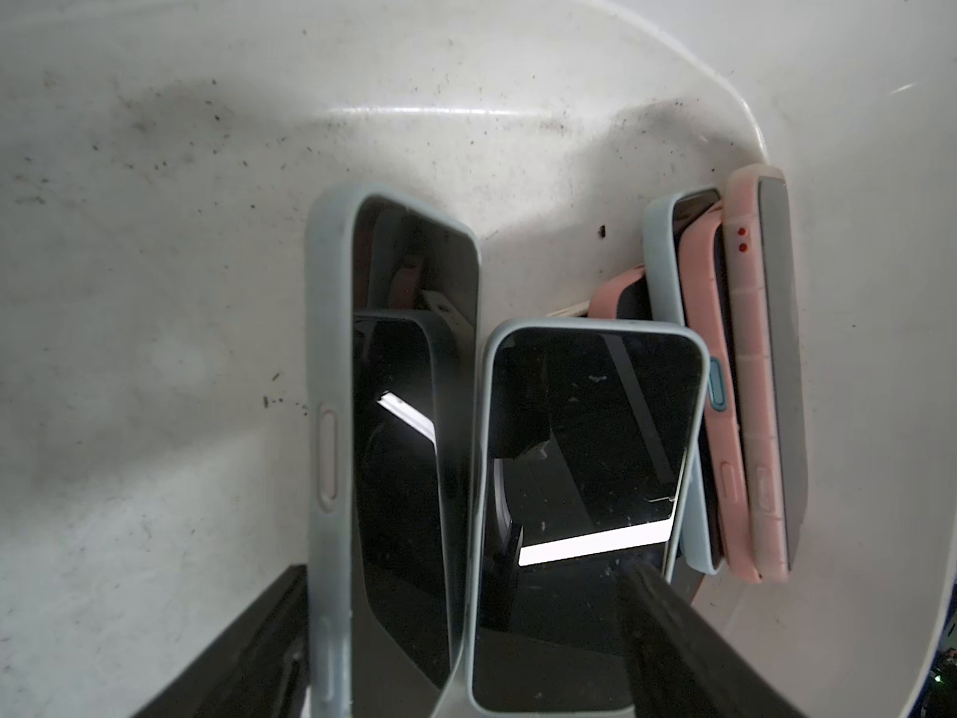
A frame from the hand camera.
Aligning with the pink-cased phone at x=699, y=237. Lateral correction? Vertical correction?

8.0 centimeters to the right, 6.0 centimeters up

